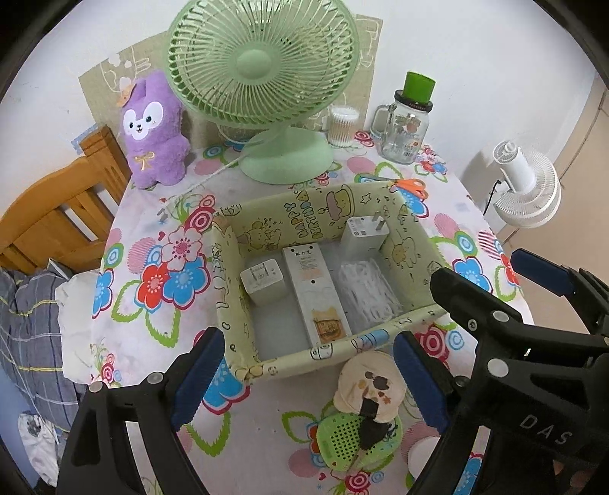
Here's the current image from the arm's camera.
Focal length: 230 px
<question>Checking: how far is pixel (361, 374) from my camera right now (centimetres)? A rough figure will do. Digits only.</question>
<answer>22</answer>
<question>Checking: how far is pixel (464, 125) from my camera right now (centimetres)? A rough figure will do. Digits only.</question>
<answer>47</answer>
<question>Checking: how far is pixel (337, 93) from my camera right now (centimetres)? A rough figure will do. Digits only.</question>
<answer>22</answer>
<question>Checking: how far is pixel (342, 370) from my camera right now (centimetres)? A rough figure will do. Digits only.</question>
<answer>22</answer>
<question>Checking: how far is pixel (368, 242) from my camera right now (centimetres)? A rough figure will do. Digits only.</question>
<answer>25</answer>
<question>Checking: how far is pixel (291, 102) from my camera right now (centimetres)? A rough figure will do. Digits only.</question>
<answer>21</answer>
